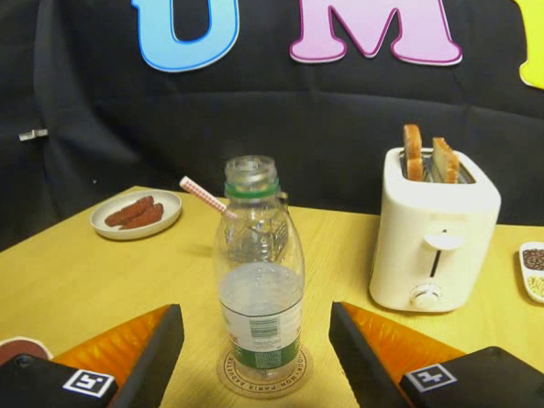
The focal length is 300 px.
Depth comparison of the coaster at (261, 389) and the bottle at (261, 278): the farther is the coaster.
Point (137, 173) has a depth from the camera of 845 millimeters.
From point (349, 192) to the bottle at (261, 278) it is 503 millimeters.
